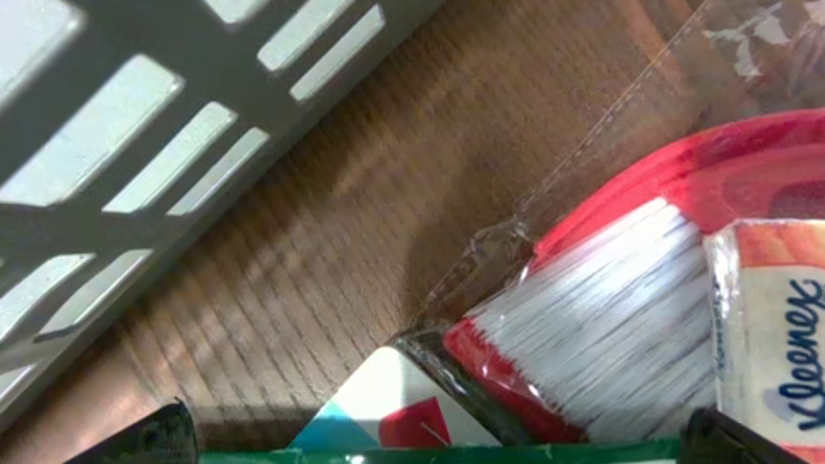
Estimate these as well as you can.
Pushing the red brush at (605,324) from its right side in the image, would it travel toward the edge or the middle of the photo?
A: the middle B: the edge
A
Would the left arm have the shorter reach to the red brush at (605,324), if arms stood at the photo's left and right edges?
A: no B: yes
A
